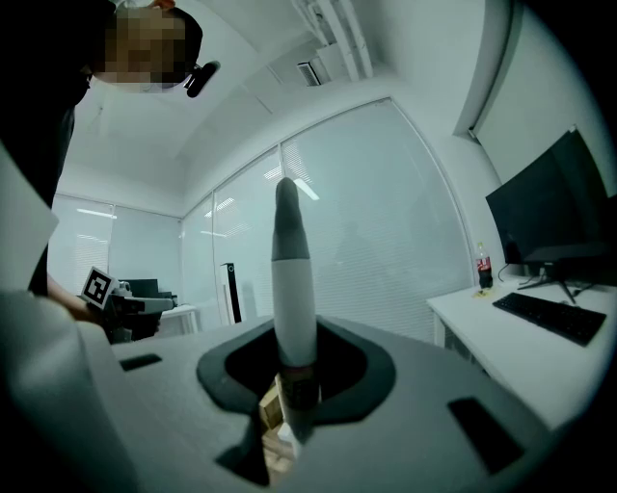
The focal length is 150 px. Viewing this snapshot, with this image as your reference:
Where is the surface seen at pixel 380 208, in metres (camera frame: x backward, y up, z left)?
(-0.869, 0.246, -0.500)

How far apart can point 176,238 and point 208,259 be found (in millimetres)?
1211

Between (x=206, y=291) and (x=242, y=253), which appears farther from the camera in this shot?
(x=206, y=291)

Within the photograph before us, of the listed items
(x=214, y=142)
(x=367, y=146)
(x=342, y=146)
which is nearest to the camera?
(x=367, y=146)

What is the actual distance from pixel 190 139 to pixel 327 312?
3.393 metres

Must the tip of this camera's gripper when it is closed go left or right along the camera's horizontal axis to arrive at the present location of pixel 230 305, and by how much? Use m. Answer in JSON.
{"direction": "left", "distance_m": 0.588}

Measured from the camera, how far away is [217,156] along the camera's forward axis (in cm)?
185.7

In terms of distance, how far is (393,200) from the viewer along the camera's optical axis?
831mm

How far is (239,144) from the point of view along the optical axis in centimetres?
162.3

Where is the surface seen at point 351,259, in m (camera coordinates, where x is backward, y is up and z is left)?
(-0.939, -0.089, -0.318)

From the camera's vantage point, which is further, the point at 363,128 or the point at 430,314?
the point at 363,128

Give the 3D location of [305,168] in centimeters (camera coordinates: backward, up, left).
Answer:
(-115.2, 66.7, -1.4)

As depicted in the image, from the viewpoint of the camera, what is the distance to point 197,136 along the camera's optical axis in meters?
1.868

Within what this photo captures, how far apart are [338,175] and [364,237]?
1.646ft

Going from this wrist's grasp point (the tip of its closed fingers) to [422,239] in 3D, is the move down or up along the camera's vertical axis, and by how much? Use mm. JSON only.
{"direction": "up", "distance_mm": 95}

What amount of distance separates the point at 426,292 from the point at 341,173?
0.986 m

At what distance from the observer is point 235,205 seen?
1.519 meters

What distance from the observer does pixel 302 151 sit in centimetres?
117.9

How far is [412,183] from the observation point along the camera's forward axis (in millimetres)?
775

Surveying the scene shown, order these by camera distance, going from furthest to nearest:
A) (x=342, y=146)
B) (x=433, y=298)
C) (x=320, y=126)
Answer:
(x=320, y=126) → (x=342, y=146) → (x=433, y=298)

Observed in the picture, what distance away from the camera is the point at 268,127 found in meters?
1.405

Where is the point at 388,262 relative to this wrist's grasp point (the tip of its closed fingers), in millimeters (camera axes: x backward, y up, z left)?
(-724, -48, -534)

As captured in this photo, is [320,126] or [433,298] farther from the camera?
[320,126]

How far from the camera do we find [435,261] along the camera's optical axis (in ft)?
2.278

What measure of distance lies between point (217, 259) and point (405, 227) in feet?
6.150

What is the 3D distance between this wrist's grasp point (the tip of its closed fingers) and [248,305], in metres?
1.442

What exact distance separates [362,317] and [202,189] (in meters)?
2.641
